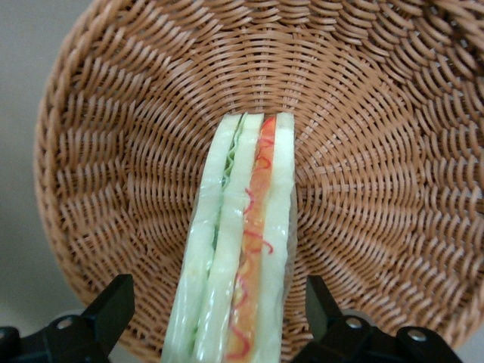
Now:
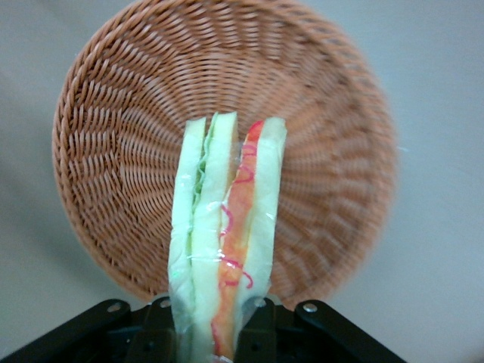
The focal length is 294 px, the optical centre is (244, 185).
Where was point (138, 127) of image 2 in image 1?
[157, 127]
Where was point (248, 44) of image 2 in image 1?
[320, 20]
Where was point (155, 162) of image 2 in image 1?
[177, 176]
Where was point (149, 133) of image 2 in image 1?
[172, 136]
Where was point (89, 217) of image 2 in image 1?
[82, 248]
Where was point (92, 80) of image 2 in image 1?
[99, 57]
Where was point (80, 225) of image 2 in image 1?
[69, 261]
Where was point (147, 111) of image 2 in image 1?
[170, 106]
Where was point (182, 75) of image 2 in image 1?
[224, 59]
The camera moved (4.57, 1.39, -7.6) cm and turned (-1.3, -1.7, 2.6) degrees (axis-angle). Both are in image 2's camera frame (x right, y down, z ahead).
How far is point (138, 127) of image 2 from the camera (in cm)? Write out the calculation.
Match in image 1: (157, 127)
Lens distortion: small
Without the rotation = (157, 127) rotated by (1.3, 1.7, -2.6) degrees = (163, 124)
Shift in x = 163 - 138 = 25 px
Pixels from centre = 163 - 244 = -81 px
Depth = (focal length · move right - pixels from centre · move ahead) / shift = (294 · 4.57 - (-81) · (-7.6)) / 25 = (1343.58 - 615.6) / 25 = 727.98 / 25 = 29.1 cm
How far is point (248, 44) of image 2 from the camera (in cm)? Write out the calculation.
Match in image 1: (320, 20)
Lens distortion: small
Without the rotation = (320, 20) rotated by (1.3, 1.7, -2.6) degrees = (323, 6)
Shift in x = 323 - 248 = 75 px
Pixels from centre = 323 - 244 = 79 px
Depth = (focal length · move right - pixels from centre · move ahead) / shift = (294 · 4.57 - 79 · (-7.6)) / 75 = (1343.58 - (-600.4)) / 75 = 1943.98 / 75 = 25.9 cm
